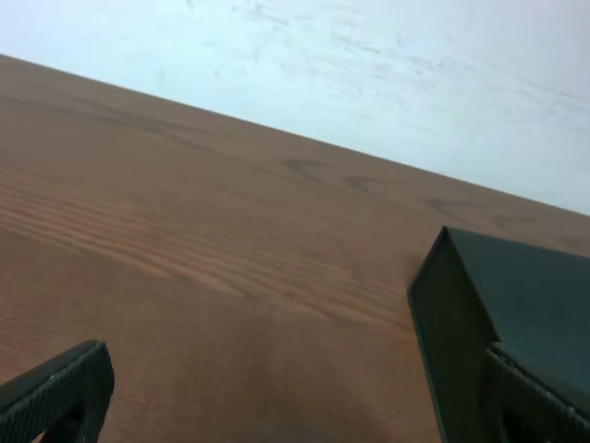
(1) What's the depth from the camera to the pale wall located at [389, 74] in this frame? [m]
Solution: Approximately 0.582 metres.
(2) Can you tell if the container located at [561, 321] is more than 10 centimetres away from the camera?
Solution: Yes
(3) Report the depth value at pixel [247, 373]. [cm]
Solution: The depth is 27.3 centimetres.
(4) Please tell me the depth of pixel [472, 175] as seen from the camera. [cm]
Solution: Its depth is about 64.8 centimetres.
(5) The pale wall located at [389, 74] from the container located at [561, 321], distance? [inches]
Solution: approx 16.9 inches
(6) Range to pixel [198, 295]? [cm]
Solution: Close to 31.7 centimetres.
